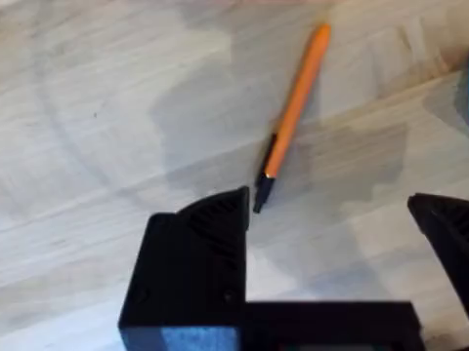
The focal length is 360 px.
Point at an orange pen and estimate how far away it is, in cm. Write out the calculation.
Location: (319, 42)
Edge pixels: (253, 210), (326, 25)
Size in the image = √((326 - 253)² + (210 - 25)²) = 199 px
Physical size ≈ 14.3 cm
Depth = focal length · physical size / size in the image = 360 · 14.3 / 199 = 25.9 cm
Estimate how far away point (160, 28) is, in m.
0.238
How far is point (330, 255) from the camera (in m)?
0.312
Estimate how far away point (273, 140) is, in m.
0.265
